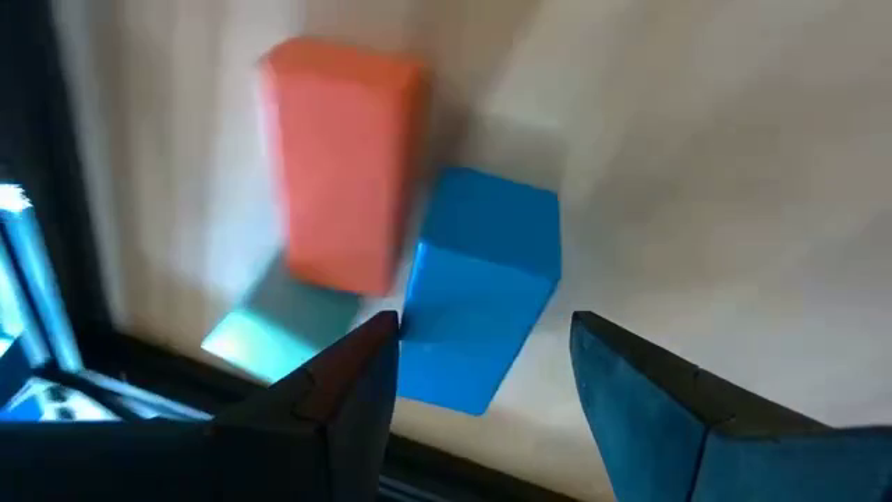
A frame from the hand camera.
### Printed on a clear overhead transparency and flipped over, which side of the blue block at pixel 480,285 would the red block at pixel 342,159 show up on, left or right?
right

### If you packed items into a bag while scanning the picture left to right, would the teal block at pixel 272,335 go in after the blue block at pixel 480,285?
no

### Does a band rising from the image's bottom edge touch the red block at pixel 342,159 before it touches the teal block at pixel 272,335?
no

